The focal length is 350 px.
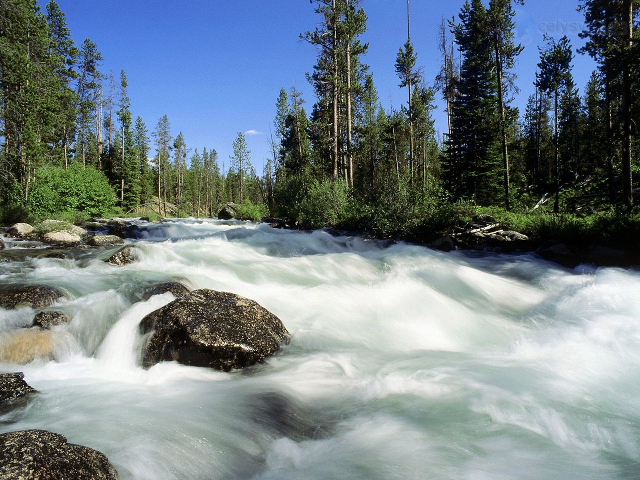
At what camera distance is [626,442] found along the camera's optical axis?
11.1 feet

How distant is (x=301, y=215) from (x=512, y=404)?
2007 cm

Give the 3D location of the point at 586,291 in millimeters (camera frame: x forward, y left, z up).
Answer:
(7879, -5979, -1160)

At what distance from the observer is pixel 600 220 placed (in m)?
12.4

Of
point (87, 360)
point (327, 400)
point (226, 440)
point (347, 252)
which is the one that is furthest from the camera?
point (347, 252)

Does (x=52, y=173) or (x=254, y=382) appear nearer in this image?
(x=254, y=382)

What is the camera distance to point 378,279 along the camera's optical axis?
9992 millimetres

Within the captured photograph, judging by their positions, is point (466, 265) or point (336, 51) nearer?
point (466, 265)

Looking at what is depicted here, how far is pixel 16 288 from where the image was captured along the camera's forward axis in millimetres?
6523

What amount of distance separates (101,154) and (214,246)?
46506 mm

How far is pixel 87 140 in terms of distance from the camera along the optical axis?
185 ft

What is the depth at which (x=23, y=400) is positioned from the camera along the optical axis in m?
3.71

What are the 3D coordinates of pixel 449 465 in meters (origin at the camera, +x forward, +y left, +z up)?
(3.05, -1.12, -1.95)

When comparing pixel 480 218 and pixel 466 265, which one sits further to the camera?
pixel 480 218

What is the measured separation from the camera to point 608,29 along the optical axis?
1738 cm

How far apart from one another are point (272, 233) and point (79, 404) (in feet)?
50.7

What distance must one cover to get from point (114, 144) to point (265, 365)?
5795cm

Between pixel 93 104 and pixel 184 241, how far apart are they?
4540cm

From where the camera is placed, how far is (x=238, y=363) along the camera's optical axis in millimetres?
4945

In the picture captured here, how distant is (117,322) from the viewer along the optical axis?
5.68 metres

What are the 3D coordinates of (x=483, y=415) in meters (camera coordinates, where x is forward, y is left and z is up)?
(3.83, -1.78, -1.91)

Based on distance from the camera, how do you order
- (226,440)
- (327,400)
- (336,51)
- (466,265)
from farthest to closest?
(336,51)
(466,265)
(327,400)
(226,440)

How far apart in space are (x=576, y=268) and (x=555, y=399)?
8.69 m
